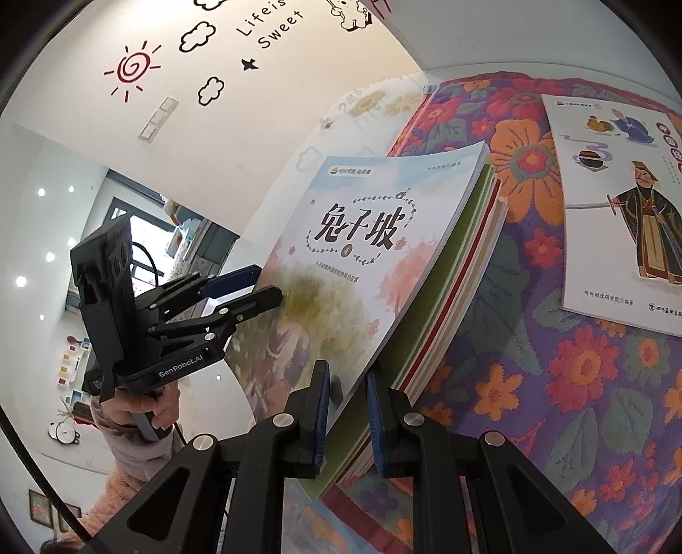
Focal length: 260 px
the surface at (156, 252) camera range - 354.8 cm.
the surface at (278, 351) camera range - 18.1 cm.
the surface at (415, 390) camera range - 14.3 cm.
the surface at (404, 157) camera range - 16.1 cm.
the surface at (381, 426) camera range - 7.5 cm.
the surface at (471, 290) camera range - 14.5 cm.
